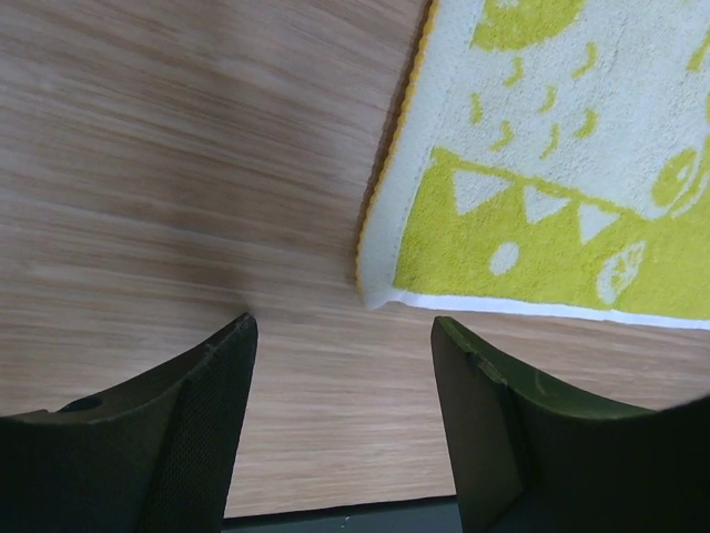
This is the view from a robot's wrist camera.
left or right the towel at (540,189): right
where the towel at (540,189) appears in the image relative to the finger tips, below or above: above
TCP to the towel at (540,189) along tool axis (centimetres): 4.9
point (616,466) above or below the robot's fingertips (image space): below
